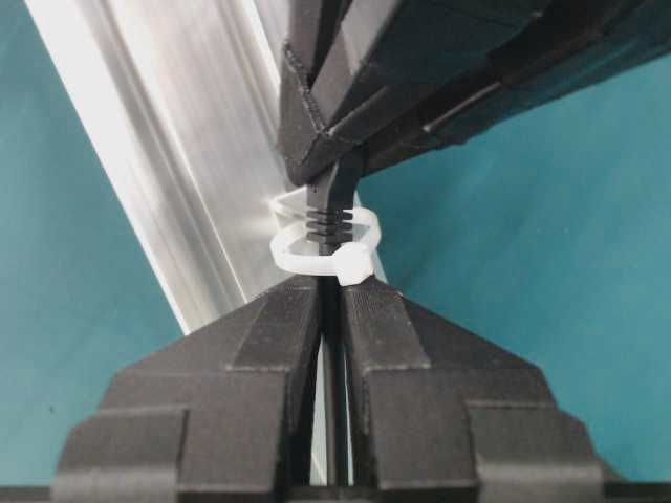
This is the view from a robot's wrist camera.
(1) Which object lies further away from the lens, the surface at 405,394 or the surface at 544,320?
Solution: the surface at 544,320
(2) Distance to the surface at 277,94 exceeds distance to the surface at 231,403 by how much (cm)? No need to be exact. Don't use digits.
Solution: nine centimetres
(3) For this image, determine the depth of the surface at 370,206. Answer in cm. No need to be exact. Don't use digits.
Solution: twenty-two centimetres
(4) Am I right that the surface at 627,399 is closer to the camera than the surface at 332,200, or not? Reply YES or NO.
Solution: NO
